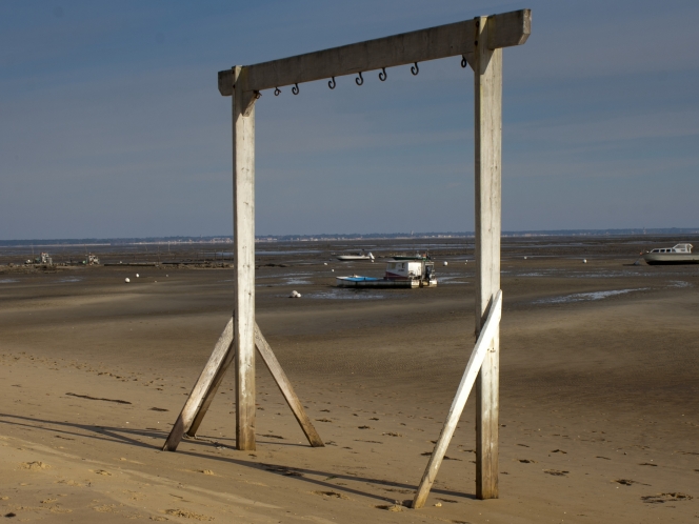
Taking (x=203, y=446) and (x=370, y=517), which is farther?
(x=203, y=446)

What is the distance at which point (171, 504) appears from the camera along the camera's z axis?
4.81 meters

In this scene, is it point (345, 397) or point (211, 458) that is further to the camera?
point (345, 397)

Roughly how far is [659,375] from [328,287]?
1000 inches

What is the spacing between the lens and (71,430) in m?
8.00

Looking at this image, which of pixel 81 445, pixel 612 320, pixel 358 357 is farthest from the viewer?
pixel 612 320

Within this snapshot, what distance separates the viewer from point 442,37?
6.00 m

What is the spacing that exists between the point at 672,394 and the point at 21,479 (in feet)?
30.9

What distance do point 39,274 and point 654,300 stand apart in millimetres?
44862

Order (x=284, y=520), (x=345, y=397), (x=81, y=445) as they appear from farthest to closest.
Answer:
1. (x=345, y=397)
2. (x=81, y=445)
3. (x=284, y=520)

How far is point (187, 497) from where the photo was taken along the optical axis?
5092 mm

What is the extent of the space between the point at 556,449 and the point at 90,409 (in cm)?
584

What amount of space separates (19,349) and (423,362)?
9.32 m

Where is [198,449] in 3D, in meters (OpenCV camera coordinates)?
(-1.54, 1.91, 7.55)

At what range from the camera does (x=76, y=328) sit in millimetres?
21223

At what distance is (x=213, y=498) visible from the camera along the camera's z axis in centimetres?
521

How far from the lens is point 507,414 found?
33.2ft

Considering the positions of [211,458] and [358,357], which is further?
[358,357]

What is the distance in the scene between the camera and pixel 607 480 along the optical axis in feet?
22.8

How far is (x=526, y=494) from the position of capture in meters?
6.34

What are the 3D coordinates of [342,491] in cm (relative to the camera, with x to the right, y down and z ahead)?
(-6, 187, 605)

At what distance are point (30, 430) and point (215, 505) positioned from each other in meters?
3.63

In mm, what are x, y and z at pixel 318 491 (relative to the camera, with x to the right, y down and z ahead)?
(-250, 1850, 5964)
